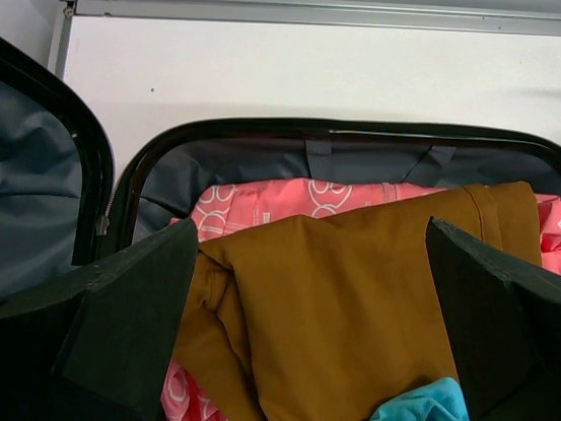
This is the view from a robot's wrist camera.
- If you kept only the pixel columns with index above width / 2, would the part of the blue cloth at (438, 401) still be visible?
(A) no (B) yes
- (B)
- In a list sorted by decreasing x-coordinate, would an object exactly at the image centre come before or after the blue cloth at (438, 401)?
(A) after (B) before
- (A)
